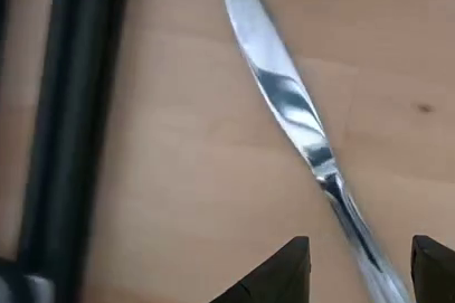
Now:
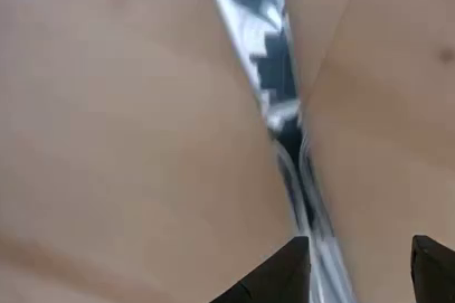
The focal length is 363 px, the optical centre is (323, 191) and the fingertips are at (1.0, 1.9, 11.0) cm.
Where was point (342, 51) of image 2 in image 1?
[355, 123]
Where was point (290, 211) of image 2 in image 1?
[344, 238]
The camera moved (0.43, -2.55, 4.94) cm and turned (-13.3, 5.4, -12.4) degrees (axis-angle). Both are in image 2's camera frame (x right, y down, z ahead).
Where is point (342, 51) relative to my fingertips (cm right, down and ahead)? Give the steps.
In image 1: (355, 123)
Lens distortion: small
Without the rotation = (355, 123) rotated by (13.3, -5.4, 12.4) degrees = (346, 37)
Disparity in y = 37 - 51 = -14 px
Pixels from centre = 37 - 191 = -154 px
Depth = (focal length × move down - pixels from centre × move ahead) / disparity = (363 × (-2.55) - (-154) × 4.94) / (-14) = (-925.65 - (-760.76)) / (-14) = -164.89 / (-14) = 11.8 cm
Right of the camera = (x - centre x) × depth / focal length = (342 - 323) × 11.8 / 363 = 0.6 cm
Down from the camera = (y - centre y) × depth / focal length = (51 - 191) × 11.8 / 363 = -4.6 cm
Offset = (right, down, depth) - fingertips = (0.6, -4.6, 11.8) - (1.0, 1.9, 11.0) = (-0.4, -6.5, 0.8) cm
Between the fingers? no
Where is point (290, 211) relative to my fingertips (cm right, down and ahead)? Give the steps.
In image 1: (344, 238)
Lens distortion: small
Without the rotation = (344, 238) rotated by (13.3, -5.4, 12.4) degrees = (308, 154)
Disparity in y = 154 - 211 = -57 px
Pixels from centre = 154 - 191 = -37 px
Depth = (focal length × move down - pixels from centre × move ahead) / disparity = (363 × (-2.55) - (-37) × 4.94) / (-57) = (-925.65 - (-182.78)) / (-57) = -742.87 / (-57) = 13.0 cm
Right of the camera = (x - centre x) × depth / focal length = (290 - 323) × 13.0 / 363 = -1.2 cm
Down from the camera = (y - centre y) × depth / focal length = (211 - 191) × 13.0 / 363 = 0.7 cm
Offset = (right, down, depth) - fingertips = (-1.2, 0.7, 13.0) - (1.0, 1.9, 11.0) = (-2.2, -1.2, 2.0) cm
Between the fingers? no
